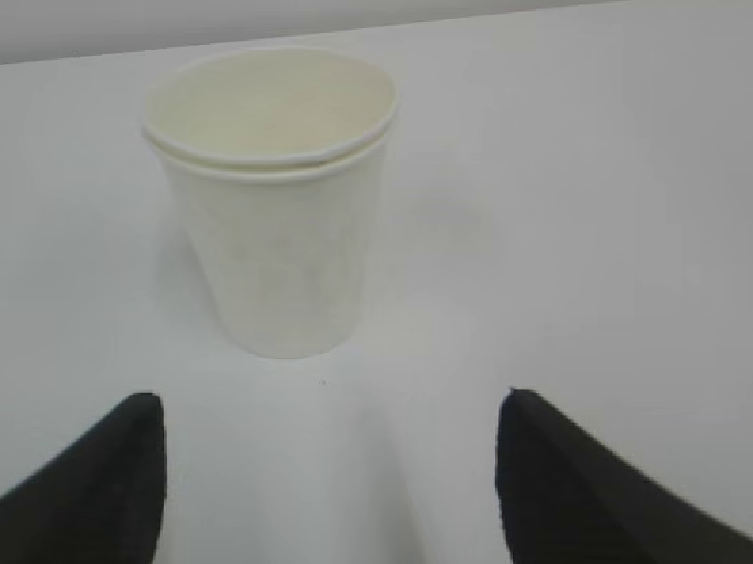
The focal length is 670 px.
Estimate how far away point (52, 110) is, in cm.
38.1
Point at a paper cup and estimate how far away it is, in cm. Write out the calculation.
Pixel: (272, 106)
Endpoints: (230, 336), (280, 48)
Size in the image = √((280 − 230)² + (336 − 48)²) = 292 px
Actual size ≈ 10.0 cm
Distance = focal length × actual size / size in the image = 670 × 10.0 / 292 = 22.9 cm
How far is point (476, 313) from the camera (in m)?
0.250
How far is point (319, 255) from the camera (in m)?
0.202
